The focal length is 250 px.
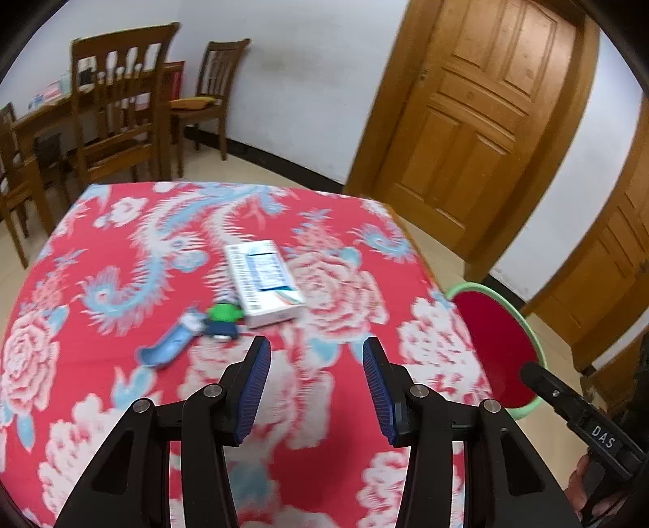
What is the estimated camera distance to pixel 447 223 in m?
1.416

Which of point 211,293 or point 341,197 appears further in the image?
point 341,197

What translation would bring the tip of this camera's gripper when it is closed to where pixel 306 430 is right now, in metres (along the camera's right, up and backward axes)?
(-0.009, -0.080, -0.033)

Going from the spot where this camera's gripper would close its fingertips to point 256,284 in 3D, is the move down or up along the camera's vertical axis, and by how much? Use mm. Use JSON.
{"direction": "up", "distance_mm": 30}

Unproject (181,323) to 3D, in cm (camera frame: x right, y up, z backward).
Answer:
(-11.4, -3.8, -18.3)

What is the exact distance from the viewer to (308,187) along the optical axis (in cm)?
154.2

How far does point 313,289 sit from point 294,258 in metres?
0.047

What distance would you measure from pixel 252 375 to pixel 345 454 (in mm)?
124

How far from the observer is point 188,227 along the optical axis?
0.911 feet

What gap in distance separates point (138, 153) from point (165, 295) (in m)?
0.948

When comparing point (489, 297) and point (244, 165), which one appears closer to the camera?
point (489, 297)

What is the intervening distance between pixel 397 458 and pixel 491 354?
1.291ft

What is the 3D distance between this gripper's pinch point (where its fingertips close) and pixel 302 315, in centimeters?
10.6

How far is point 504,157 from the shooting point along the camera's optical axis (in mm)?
986

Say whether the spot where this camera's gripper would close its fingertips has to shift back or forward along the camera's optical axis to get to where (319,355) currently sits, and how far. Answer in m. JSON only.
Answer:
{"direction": "forward", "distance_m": 0.081}

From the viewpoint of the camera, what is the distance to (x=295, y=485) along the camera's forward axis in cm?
13.2

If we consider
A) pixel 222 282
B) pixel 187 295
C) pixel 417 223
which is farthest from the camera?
pixel 417 223

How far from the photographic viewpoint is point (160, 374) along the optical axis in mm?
160

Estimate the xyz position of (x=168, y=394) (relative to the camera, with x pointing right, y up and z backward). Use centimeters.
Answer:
(-11.5, -8.9, -15.2)

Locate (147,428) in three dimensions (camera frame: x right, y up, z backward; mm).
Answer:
(-52, -46, -53)

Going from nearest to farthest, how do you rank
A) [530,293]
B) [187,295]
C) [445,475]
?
[445,475]
[187,295]
[530,293]

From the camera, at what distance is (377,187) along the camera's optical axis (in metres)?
1.557

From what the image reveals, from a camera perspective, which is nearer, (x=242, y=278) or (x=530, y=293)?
(x=242, y=278)

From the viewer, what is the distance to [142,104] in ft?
2.224

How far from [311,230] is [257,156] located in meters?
1.548

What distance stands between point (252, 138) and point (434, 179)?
4.076 ft

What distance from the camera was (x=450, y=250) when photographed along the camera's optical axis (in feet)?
4.884
